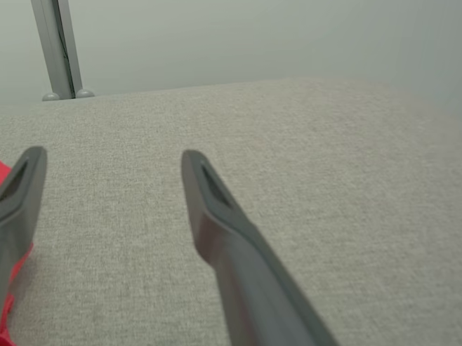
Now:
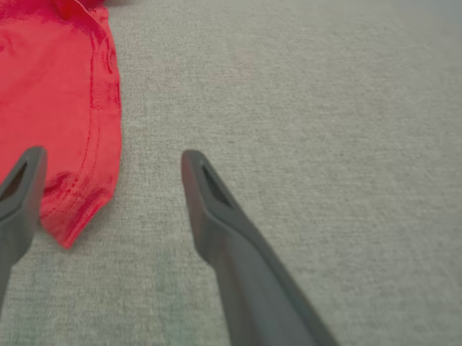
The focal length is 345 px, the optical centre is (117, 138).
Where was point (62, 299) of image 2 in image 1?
out of view
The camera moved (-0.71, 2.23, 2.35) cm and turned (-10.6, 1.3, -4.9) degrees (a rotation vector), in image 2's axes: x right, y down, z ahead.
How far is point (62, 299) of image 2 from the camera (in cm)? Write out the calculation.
In image 1: out of view, so can't triangulate
Depth by eye ≈ 12.7 cm
